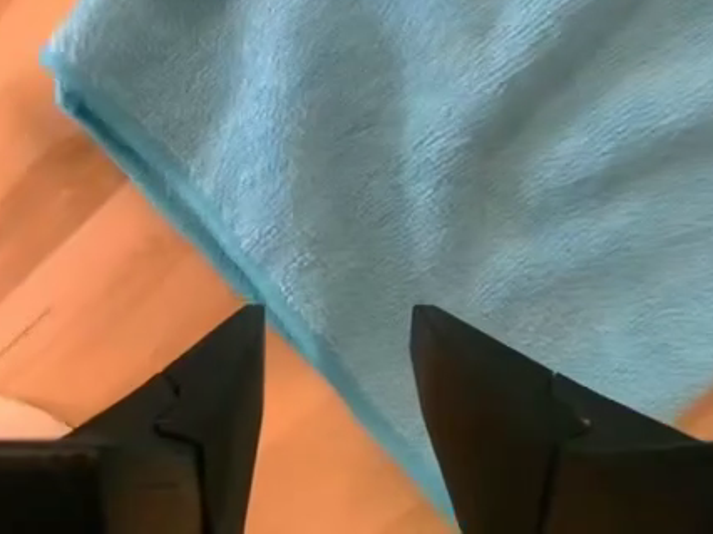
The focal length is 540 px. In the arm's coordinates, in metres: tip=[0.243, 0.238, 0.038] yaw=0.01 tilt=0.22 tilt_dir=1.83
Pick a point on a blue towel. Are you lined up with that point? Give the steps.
Blue towel: at (481, 123)
Going straight down, the gripper lands at: (341, 282)
Gap right in the picture ≈ 0.037 m
Gap up in the picture ≈ 0.045 m
Picture right, in the arm's axes = (cos(yaw), sin(yaw)) = (cos(0.01), sin(0.01)) = (1.000, 0.010)
Picture up, in the arm's axes = (-sin(yaw), cos(yaw)) = (-0.010, 1.000)
Move = gap right · picture right + gap up · picture up = 0.037 · (1.000, 0.010) + 0.045 · (-0.010, 1.000) = (0.037, 0.045) m
New position = tip + move = (0.243, 0.238) + (0.037, 0.045) = (0.280, 0.283) m
Distance to move = √(0.037² + 0.045²) = 0.058 m
Lined up (within 0.02 m)? 0.058 ≥ 0.02, so no
